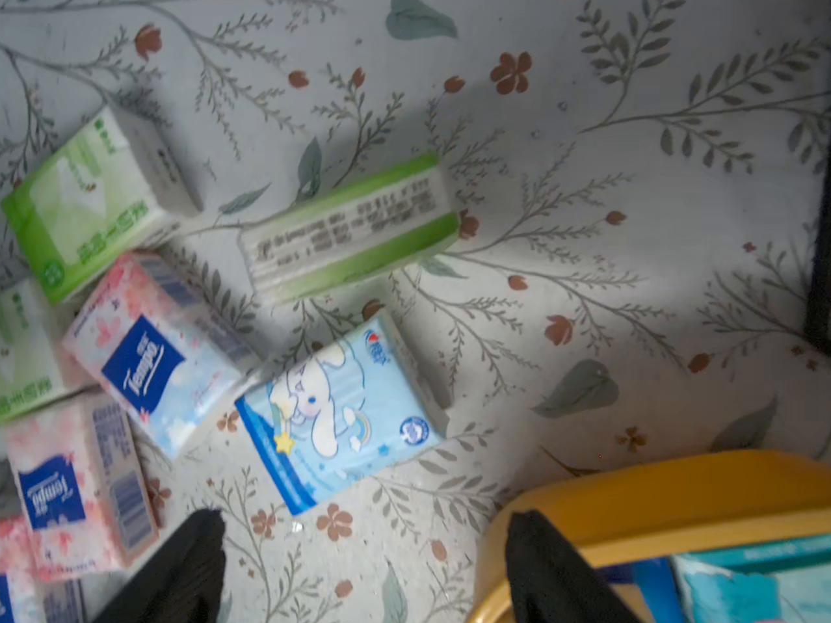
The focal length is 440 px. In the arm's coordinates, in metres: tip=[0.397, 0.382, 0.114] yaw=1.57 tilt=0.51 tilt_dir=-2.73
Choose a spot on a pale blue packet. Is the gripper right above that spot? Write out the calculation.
Pale blue packet: pixel (348, 414)
Where the gripper would land: (415, 424)
Offset right in the image ~ -0.027 m
Offset up in the image ~ 0.002 m
Image right, in the arm's axes = (cos(yaw), sin(yaw)) = (cos(1.57), sin(1.57)) = (0.001, 1.000)
Image up, in the arm's axes = (-sin(yaw), cos(yaw)) = (-1.000, 0.001)
Move = offset right * image right + offset up * image up = -0.027 * (0.001, 1.000) + 0.002 * (-1.000, 0.001) = (-0.002, -0.027) m
Goal = tip + move = (0.397, 0.382) + (-0.002, -0.027) = (0.395, 0.355) m
Distance to move = sqrt((-0.002)**2 + (-0.027)**2) = 0.027 m
Lined up (within 0.02 m)? 0.027 >= 0.02, so no
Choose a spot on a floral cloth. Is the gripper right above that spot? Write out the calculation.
Floral cloth: pixel (604, 51)
Where the gripper would land: (415, 424)
Offset right in the image ~ 0.073 m
Offset up in the image ~ 0.138 m
Image right, in the arm's axes = (cos(yaw), sin(yaw)) = (cos(1.57), sin(1.57)) = (0.001, 1.000)
Image up, in the arm's axes = (-sin(yaw), cos(yaw)) = (-1.000, 0.001)
Move = offset right * image right + offset up * image up = 0.073 * (0.001, 1.000) + 0.138 * (-1.000, 0.001) = (-0.138, 0.073) m
Goal = tip + move = (0.397, 0.382) + (-0.138, 0.073) = (0.259, 0.455) m
Distance to move = sqrt((-0.138)**2 + 0.073**2) = 0.156 m
Lined up (within 0.02 m)? 0.156 >= 0.02, so no
